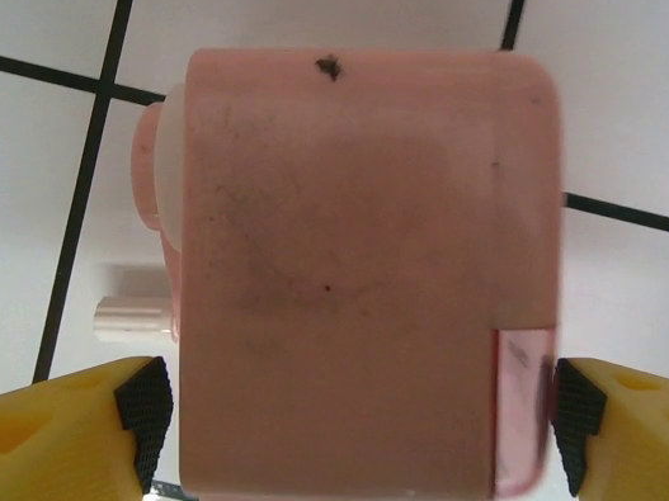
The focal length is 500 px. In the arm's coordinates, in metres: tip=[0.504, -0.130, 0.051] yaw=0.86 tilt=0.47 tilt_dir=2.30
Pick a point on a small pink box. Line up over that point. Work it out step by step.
Small pink box: pixel (356, 260)
Spot straight below the gripper: (360, 382)
Offset right in the image ≈ -0.002 m
Offset up in the image ≈ 0.025 m
Image right, in the arm's axes = (cos(yaw), sin(yaw)) = (cos(0.86), sin(0.86)) = (0.652, 0.758)
Image up, in the arm's axes = (-sin(yaw), cos(yaw)) = (-0.758, 0.652)
Move = offset right · image right + offset up · image up = -0.002 · (0.652, 0.758) + 0.025 · (-0.758, 0.652) = (-0.020, 0.015) m
Goal = tip + move = (0.504, -0.130) + (-0.020, 0.015) = (0.484, -0.115) m
Distance to move = √((-0.020)² + 0.015²) = 0.025 m
Lined up before moving (within 0.02 m)? 0.025 ≥ 0.02, so no
